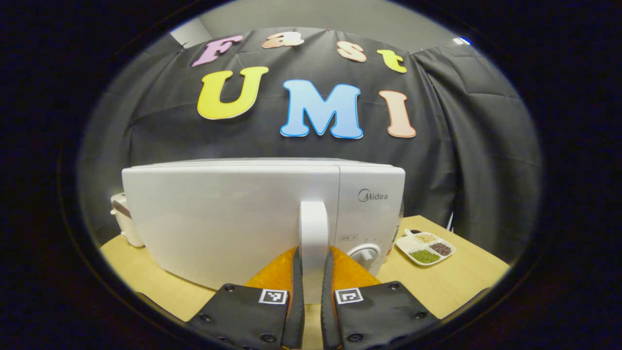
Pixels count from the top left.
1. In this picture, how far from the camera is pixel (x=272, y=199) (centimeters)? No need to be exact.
14
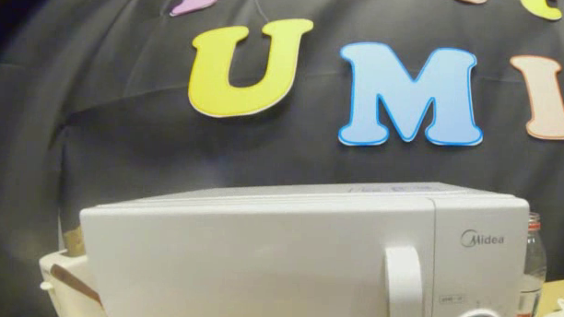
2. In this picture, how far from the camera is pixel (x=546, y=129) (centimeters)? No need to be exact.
57
